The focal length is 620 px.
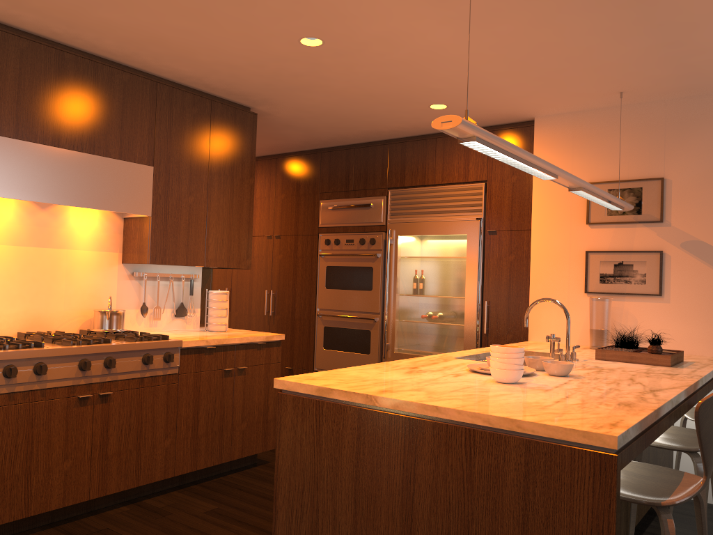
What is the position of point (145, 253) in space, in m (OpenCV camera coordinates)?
(-1.36, -0.09, 3.96)

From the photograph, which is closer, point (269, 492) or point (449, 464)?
point (449, 464)

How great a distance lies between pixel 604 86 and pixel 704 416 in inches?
105

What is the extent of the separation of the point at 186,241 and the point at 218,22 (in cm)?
155

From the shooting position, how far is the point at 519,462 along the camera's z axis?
71.5 inches

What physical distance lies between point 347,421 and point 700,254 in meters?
2.91

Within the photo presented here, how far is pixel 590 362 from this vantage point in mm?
3339

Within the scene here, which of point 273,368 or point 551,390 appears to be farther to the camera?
point 273,368

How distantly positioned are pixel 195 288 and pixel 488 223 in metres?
2.31

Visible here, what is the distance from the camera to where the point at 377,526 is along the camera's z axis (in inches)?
82.8

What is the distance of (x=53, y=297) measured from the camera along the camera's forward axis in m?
3.74

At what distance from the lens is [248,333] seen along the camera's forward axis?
4.39 m

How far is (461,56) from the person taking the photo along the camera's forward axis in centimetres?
347

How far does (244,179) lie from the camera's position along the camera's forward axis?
457 centimetres

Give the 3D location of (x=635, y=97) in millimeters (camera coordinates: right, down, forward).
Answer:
(1843, -1125, 4081)

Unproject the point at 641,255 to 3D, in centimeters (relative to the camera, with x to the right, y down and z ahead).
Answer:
(191, -8, 414)

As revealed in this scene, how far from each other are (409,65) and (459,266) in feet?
6.21

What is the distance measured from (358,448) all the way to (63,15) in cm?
259

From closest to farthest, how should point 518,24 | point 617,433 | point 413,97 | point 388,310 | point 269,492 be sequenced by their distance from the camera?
point 617,433
point 518,24
point 269,492
point 413,97
point 388,310

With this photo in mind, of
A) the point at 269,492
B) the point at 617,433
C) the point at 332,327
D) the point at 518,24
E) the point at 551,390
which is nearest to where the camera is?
the point at 617,433

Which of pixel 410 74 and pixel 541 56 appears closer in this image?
pixel 541 56

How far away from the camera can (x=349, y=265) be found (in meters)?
5.67

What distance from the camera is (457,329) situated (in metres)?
5.00
